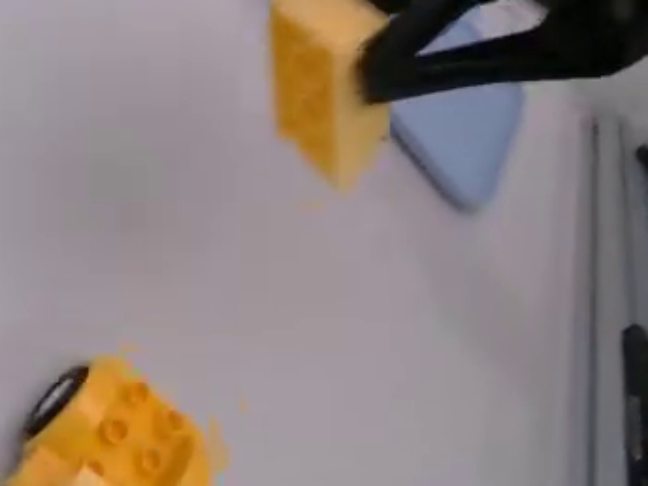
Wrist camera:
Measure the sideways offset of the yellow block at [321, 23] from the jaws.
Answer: 0.009 m to the right
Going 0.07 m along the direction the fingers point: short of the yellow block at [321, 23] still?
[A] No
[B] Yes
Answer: [B] Yes
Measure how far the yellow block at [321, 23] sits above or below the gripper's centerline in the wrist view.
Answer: 0.018 m up
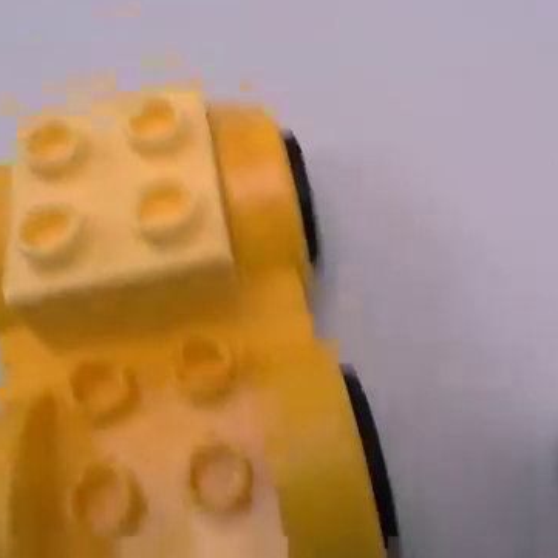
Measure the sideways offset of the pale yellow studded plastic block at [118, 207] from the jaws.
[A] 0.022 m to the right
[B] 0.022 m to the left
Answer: [B] 0.022 m to the left
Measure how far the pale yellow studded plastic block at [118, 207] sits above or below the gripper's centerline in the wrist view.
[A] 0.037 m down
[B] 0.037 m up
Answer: [B] 0.037 m up
